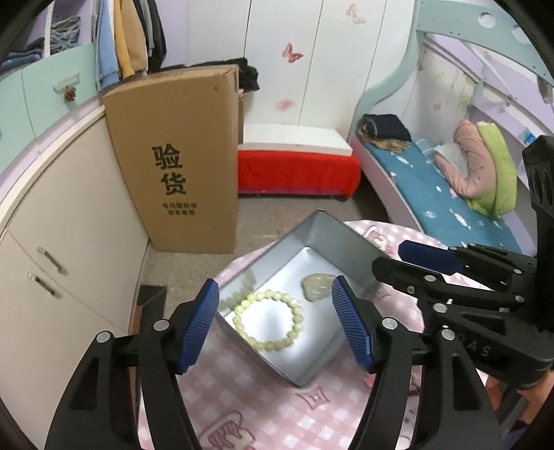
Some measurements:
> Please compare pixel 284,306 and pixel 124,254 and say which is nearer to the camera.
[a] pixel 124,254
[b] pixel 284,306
[b] pixel 284,306
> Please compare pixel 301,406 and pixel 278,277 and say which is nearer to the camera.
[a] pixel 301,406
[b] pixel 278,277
[a] pixel 301,406
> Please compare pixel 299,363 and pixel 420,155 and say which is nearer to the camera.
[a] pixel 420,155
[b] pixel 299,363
[b] pixel 299,363
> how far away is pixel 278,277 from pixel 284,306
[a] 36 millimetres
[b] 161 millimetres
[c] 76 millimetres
[a] 36 millimetres
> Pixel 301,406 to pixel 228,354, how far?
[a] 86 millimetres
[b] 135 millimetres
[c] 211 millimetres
[a] 86 millimetres
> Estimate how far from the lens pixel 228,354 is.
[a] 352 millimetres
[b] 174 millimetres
[b] 174 millimetres
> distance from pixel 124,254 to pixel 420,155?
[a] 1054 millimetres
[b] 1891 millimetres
[b] 1891 millimetres
